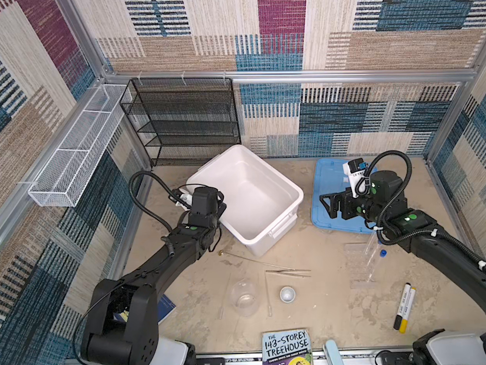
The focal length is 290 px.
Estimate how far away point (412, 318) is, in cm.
83.1
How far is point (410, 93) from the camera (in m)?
1.065
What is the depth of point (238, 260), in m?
0.952
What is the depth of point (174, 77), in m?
0.937
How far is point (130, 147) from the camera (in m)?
1.138
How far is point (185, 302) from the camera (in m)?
0.857
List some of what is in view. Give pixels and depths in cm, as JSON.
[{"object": "clear test tube rack", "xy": [363, 271], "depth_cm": 90.9}, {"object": "black mesh shelf rack", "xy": [167, 114], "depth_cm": 110.6}, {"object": "metal tweezers", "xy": [290, 272], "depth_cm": 91.8}, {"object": "clear glass flask", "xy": [245, 296], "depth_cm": 88.5}, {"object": "treehouse paperback book", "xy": [286, 349], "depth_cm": 75.7}]
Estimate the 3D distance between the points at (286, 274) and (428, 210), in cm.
57.5
